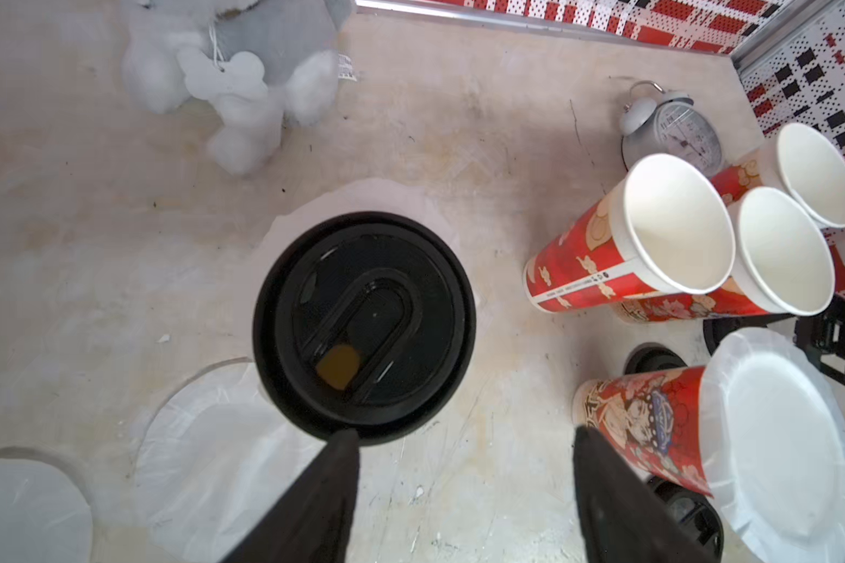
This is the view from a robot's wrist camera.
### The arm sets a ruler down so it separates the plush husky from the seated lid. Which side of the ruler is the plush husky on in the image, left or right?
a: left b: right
a

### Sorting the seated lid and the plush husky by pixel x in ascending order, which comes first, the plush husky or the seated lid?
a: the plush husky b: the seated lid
a

